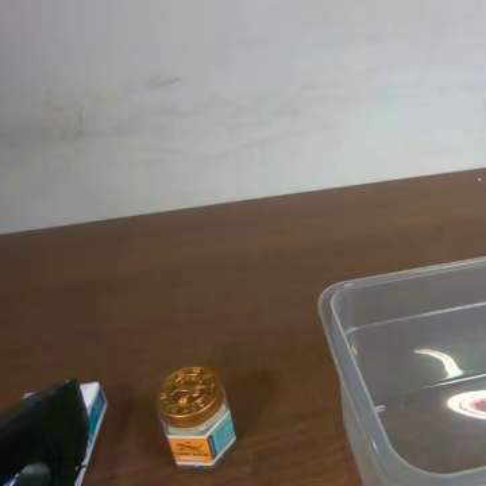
<question>Work out how far left or right the small gold-lidded jar is from the claw.</question>
<answer>Left: 6.0 cm.</answer>
<question>In the robot's wrist image, does the tool tip move up or down to aim at the small gold-lidded jar?</question>
<answer>Down.</answer>
<question>What distance along the pointing axis separates the jaws from the small gold-lidded jar?</question>
<answer>10.7 cm.</answer>
